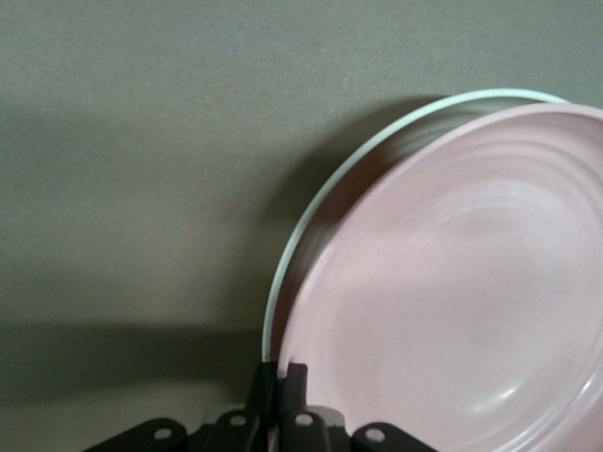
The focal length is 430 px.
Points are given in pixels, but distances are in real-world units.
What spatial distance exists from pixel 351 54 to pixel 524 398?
0.182 meters

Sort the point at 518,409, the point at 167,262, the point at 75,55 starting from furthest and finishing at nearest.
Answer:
the point at 518,409 > the point at 167,262 > the point at 75,55

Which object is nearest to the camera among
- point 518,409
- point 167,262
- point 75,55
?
point 75,55

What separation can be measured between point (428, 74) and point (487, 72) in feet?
0.094

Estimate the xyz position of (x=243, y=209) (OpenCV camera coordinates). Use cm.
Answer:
(-2.3, -0.6, 17.2)

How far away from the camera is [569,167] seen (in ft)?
0.563

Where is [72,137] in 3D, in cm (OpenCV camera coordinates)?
(-7.9, -3.0, 15.0)

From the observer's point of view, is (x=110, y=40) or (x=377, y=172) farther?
(x=377, y=172)

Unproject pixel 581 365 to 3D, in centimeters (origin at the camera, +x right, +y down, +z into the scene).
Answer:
(14.0, 7.0, 20.8)

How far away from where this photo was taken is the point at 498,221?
0.596 feet

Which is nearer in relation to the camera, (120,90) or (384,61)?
(120,90)

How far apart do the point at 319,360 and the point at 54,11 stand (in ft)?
0.505

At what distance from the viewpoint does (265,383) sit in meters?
0.142

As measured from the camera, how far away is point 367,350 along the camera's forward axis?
7.14 inches

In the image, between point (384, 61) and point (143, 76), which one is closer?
point (143, 76)

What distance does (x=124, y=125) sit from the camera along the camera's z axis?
0.505 feet

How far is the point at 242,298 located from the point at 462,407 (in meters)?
0.119

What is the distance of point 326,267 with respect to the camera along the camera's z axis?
0.160 metres

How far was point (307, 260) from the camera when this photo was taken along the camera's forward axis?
17.0 cm

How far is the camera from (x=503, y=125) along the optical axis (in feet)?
0.506

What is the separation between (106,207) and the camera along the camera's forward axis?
0.159 meters
